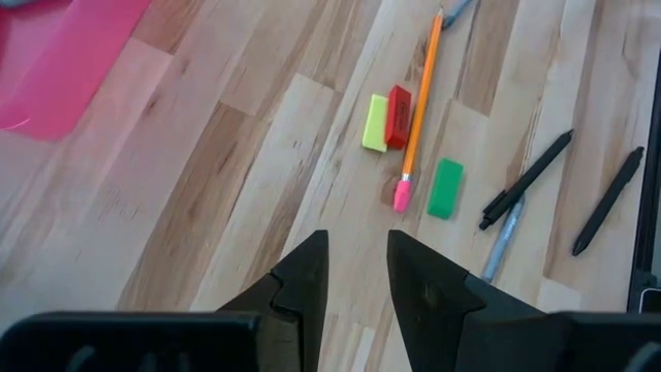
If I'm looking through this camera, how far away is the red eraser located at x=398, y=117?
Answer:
27.4 centimetres
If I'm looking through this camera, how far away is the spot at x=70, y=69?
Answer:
20.0 centimetres
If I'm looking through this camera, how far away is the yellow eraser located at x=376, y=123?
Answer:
28.0 centimetres
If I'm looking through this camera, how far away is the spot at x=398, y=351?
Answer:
25.7 centimetres
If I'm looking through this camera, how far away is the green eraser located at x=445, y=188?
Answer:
28.1 centimetres
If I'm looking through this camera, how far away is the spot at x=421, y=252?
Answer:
8.8 centimetres
